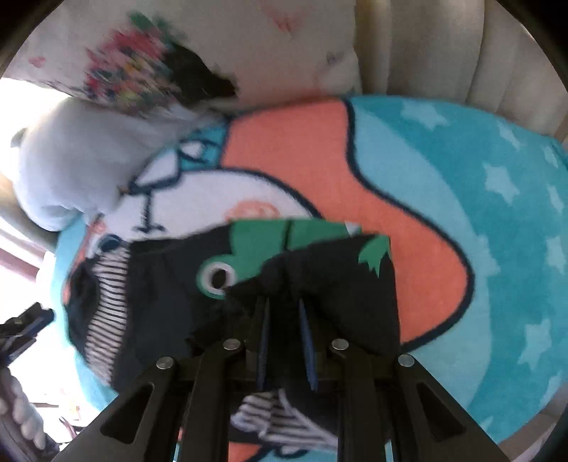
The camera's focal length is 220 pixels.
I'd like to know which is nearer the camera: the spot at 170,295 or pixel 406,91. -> the spot at 170,295
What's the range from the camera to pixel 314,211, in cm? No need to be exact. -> 16 centimeters
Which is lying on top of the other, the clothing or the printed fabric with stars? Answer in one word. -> Clothing
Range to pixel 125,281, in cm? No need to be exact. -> 18 centimeters
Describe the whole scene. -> A dark piece of clothing with green, spiky-edged details and striped parts lies bunched up on a rounded, colourful surface printed in blue, orange and white. A pale floral pillow is behind it at the top left. The dark jaws of a gripper reach in from the bottom.
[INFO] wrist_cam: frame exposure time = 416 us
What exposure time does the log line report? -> 416 us
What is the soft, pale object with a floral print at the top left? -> A pillow or cushion
